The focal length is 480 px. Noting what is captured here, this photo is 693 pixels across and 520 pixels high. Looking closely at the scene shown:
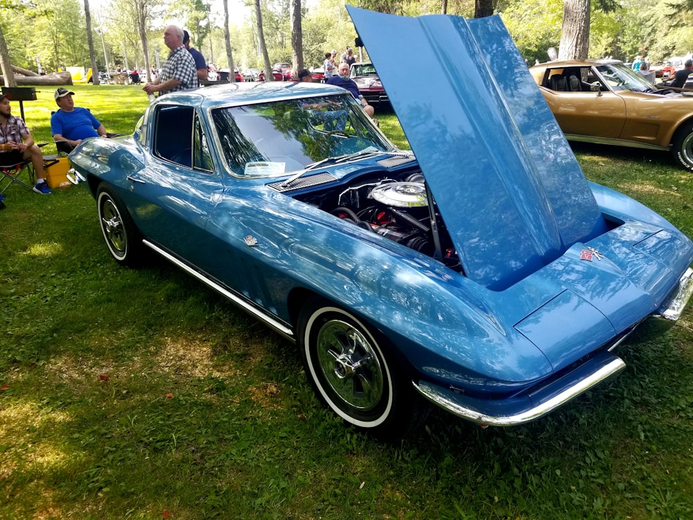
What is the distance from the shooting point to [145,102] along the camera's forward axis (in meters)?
16.5

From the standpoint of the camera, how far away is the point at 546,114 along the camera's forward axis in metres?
3.04

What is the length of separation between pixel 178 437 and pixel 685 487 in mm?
2338

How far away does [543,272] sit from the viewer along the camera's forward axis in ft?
7.27

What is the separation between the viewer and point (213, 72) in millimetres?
44906

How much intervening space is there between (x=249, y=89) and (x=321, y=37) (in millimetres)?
68860

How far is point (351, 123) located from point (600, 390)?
7.98 feet

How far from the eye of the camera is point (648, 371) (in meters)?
2.76

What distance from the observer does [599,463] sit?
2199 millimetres

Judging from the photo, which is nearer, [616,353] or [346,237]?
[346,237]

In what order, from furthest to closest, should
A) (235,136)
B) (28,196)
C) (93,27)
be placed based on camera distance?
(93,27) > (28,196) > (235,136)

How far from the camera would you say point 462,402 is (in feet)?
6.15

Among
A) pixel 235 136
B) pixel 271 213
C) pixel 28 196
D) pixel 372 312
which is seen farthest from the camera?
pixel 28 196

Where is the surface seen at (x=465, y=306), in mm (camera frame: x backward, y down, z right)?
(-1909, 182, 468)

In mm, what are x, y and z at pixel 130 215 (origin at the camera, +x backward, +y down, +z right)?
(-4008, -370, -1785)

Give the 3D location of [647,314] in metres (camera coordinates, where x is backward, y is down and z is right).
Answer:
(-2.12, 0.24, 1.32)

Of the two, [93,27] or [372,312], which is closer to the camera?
[372,312]

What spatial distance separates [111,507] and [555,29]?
29.0 meters

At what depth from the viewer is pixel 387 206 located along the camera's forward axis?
2824 mm

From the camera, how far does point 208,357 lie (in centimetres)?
313

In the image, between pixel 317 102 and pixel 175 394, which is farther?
pixel 317 102

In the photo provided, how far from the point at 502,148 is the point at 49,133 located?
34.4 ft

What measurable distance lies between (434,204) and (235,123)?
1.54 metres
